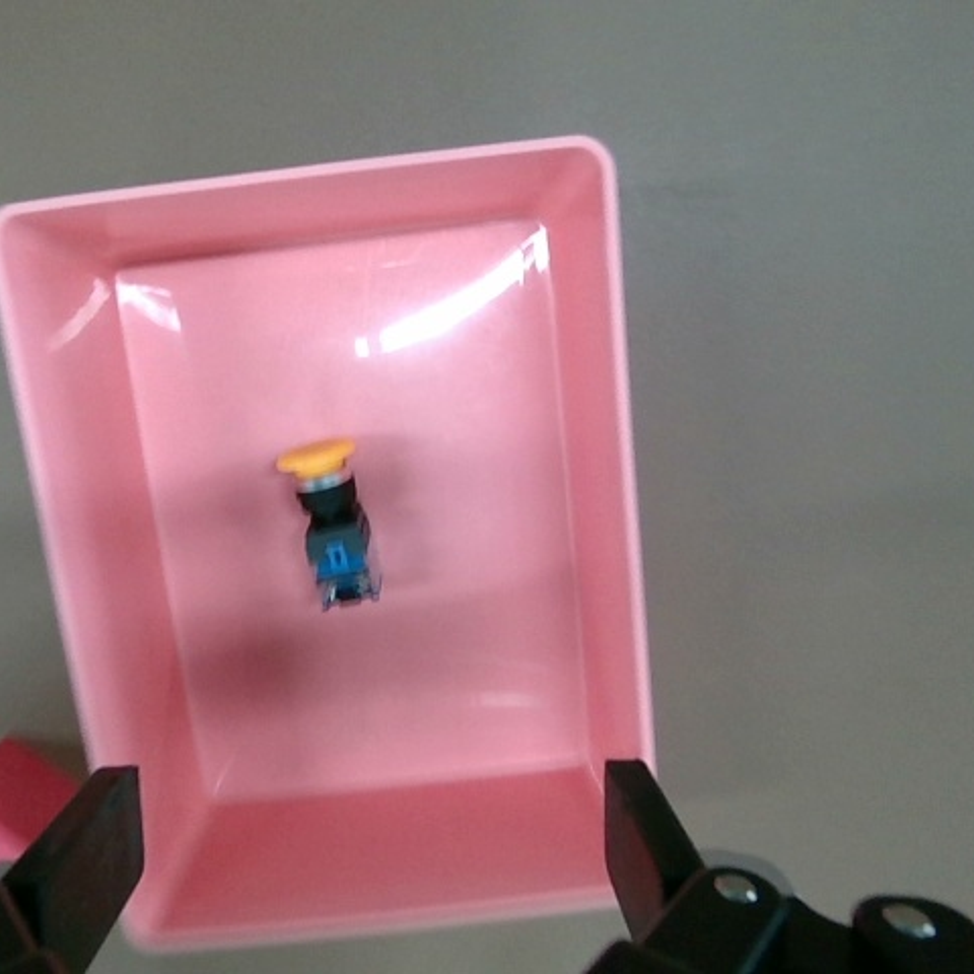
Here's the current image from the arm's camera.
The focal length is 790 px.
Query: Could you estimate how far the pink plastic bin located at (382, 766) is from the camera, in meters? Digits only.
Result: 0.440
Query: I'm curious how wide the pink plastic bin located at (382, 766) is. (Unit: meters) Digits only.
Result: 0.241
